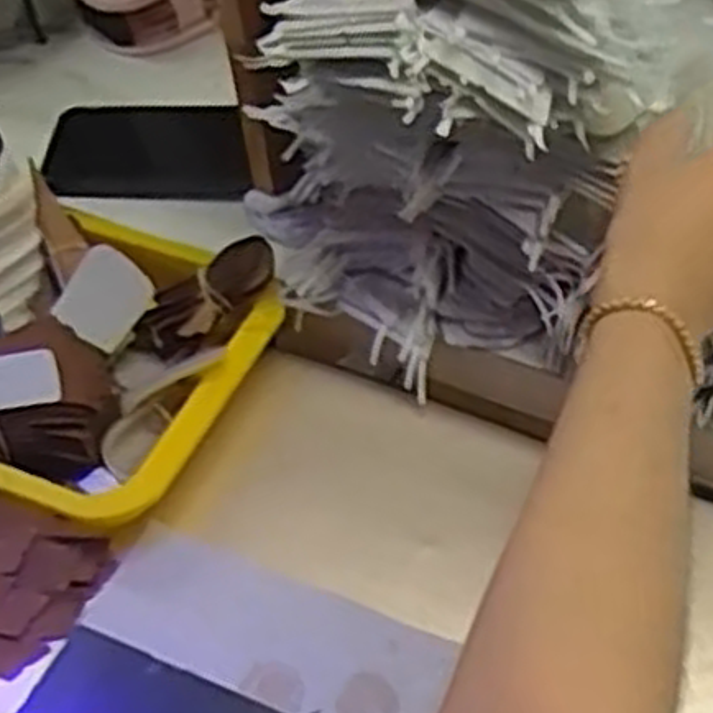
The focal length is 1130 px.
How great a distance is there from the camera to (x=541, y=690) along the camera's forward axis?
30.0 cm

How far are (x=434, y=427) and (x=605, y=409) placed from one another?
10.75 inches

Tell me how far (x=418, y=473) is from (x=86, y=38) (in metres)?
0.43

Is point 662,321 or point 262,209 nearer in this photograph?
point 662,321

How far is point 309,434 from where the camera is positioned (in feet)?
2.12

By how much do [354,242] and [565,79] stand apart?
0.18 metres

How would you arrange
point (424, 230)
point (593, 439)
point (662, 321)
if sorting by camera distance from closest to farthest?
1. point (593, 439)
2. point (662, 321)
3. point (424, 230)

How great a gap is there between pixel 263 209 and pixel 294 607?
25.7 centimetres

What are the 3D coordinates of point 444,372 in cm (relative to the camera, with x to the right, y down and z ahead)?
(5.1, 1.0, 65.4)

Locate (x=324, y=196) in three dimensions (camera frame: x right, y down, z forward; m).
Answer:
(-0.018, -0.092, 0.667)

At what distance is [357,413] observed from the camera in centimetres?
65.5

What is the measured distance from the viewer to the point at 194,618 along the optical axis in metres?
0.56

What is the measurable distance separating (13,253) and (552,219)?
32.3 centimetres

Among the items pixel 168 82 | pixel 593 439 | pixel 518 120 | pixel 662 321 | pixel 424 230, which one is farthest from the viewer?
pixel 168 82

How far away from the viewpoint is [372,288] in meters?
0.66

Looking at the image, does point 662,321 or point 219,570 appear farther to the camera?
point 219,570

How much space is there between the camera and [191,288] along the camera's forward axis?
666mm

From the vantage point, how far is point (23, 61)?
848 millimetres

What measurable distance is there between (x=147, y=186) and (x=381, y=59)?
0.24m

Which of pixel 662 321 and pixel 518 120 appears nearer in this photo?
pixel 662 321

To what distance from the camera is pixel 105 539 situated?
1.945 feet

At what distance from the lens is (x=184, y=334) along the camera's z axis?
2.164 feet

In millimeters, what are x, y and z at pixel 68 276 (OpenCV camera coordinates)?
(-170, -46, 681)
